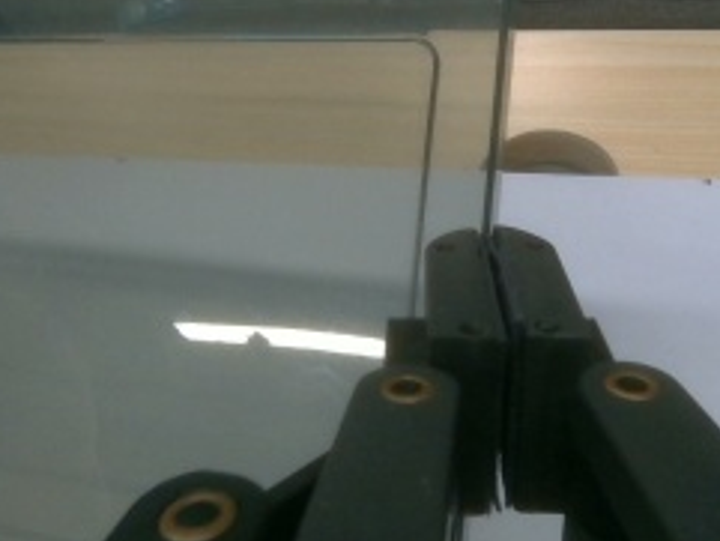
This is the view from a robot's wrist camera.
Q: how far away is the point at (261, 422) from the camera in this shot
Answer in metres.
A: 0.169 m.
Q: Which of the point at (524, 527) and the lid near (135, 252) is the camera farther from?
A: The lid near (135, 252).
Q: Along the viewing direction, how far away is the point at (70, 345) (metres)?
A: 0.196 m.
